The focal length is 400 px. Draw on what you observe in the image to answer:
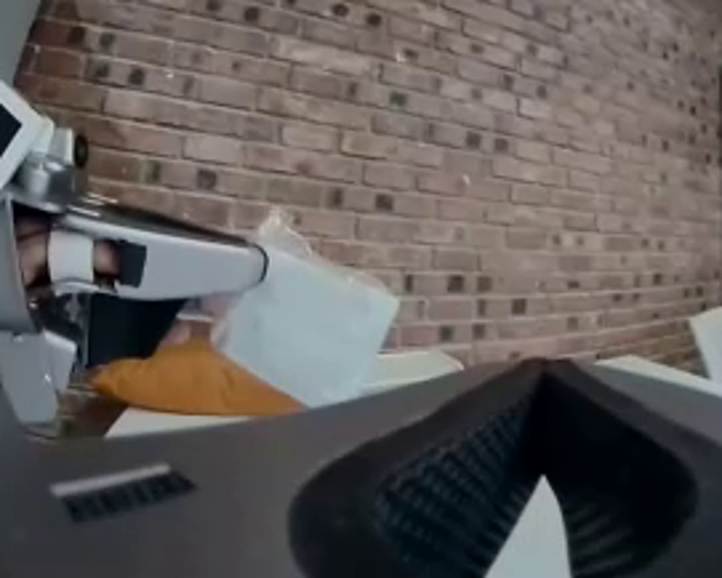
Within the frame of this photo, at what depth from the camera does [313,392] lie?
253mm

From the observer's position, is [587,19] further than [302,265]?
Yes

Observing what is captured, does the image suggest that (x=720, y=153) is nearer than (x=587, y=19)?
No

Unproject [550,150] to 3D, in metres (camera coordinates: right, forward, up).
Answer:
(0.480, 0.934, 0.355)

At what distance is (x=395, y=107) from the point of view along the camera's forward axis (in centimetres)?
86.2

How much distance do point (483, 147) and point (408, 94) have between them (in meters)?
0.22

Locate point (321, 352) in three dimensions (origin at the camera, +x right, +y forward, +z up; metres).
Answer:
(-0.022, 0.246, -0.035)

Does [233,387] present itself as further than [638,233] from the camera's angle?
No

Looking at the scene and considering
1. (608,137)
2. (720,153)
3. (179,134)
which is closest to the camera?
(179,134)

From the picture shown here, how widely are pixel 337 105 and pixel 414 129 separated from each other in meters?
0.18

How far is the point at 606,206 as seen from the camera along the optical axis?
39.05 inches

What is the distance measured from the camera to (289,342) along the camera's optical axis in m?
0.24

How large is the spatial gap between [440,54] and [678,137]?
0.91 meters

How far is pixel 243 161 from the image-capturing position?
0.84m

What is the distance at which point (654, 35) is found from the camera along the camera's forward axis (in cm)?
92.3

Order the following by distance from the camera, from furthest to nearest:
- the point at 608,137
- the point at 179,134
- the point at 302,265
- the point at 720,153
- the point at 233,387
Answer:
1. the point at 720,153
2. the point at 608,137
3. the point at 179,134
4. the point at 233,387
5. the point at 302,265

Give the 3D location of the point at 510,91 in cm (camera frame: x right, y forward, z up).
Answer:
(35.1, 89.1, 49.6)

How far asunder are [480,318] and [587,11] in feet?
3.20

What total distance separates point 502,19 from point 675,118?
754mm

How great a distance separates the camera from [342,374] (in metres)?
0.25

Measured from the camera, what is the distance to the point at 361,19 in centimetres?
81.1

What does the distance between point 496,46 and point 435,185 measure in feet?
1.33

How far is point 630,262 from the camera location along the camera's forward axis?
1039mm
